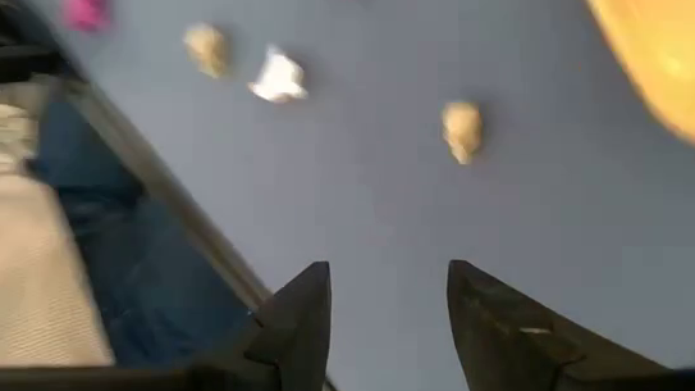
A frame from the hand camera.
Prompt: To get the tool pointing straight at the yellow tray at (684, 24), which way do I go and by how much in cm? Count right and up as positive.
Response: +9.8, +6.5

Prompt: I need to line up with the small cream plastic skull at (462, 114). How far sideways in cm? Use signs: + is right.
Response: +3.5

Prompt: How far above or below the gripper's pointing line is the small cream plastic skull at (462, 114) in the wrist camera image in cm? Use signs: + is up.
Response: +3.2

